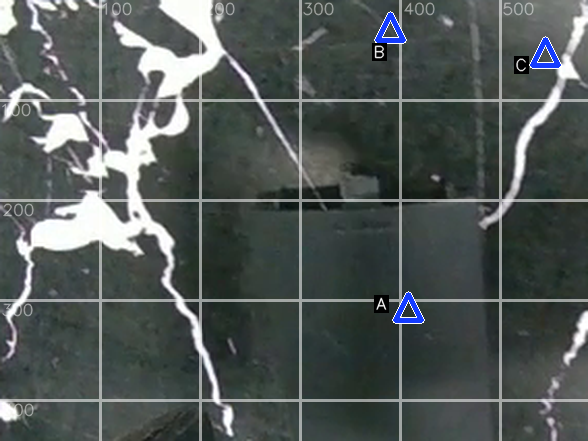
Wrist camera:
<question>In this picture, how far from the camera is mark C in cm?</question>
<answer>14.1 cm</answer>
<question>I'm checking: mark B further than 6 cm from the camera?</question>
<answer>yes</answer>
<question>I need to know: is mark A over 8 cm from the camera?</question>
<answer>yes</answer>
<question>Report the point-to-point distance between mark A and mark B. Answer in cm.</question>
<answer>4.9 cm</answer>
